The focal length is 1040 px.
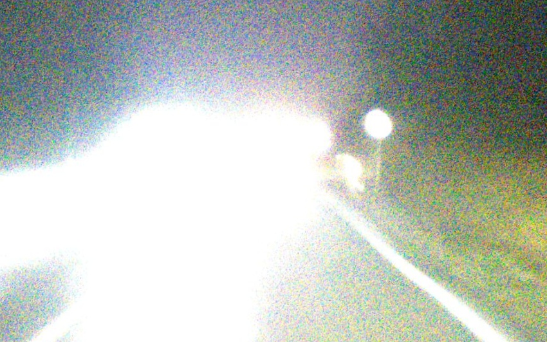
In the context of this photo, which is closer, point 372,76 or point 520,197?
point 520,197

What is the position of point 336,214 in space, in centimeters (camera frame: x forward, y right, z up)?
(3625, 223, -143)

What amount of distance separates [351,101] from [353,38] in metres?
2.07

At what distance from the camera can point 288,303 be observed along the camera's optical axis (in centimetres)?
1037

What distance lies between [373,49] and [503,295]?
25140 millimetres

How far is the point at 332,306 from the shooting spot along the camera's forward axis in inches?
415

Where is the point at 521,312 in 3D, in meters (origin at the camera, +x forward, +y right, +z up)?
(10.09, 2.42, -1.32)

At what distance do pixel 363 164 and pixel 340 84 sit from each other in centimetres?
278

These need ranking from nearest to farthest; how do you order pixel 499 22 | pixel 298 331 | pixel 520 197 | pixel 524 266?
1. pixel 298 331
2. pixel 524 266
3. pixel 520 197
4. pixel 499 22

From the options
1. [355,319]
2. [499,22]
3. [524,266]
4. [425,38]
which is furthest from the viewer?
[499,22]

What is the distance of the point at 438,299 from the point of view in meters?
10.9

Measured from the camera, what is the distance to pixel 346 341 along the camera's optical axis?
8456 mm

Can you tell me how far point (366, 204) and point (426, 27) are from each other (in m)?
6.17

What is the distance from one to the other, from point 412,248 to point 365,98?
62.8 feet

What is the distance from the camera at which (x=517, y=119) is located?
32.3 metres

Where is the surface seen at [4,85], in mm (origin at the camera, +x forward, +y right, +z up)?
(43393, -11156, 3385)

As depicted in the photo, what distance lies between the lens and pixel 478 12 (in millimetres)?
41642

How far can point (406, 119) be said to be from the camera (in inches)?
1412

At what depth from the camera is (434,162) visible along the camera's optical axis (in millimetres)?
35890

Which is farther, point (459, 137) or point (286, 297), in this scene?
point (459, 137)

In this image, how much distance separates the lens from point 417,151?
35870 millimetres

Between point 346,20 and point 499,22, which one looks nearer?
point 346,20

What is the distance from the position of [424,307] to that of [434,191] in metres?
25.9
